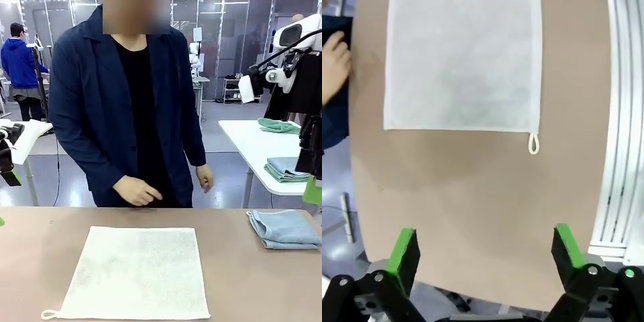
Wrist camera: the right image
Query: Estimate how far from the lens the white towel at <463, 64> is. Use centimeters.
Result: 44.1 cm
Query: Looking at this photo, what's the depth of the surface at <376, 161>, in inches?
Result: 22.0 in
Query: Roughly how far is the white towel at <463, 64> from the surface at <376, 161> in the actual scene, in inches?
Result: 12.4 in
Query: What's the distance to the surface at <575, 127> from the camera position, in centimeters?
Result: 40.3 cm
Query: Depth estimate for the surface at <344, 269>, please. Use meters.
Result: 2.200 m
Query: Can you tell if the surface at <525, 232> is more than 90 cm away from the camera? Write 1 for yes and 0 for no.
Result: 0
